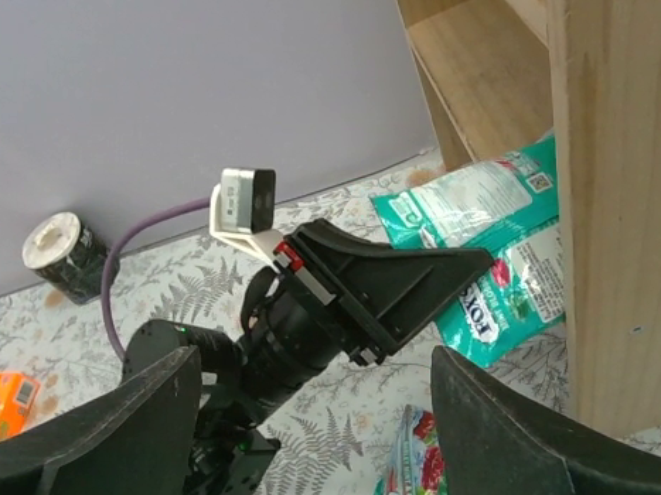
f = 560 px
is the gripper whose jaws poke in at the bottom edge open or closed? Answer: it's open, with a wide gap between the jaws.
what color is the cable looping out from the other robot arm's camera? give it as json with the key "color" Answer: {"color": "purple"}
I want to know how far the spot seen at (489, 198) is from the camera. Report lengths in centimetres. Answer: 35.5 cm
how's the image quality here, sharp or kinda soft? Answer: a bit soft and low-res
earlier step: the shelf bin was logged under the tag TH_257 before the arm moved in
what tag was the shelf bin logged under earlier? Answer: TH_257
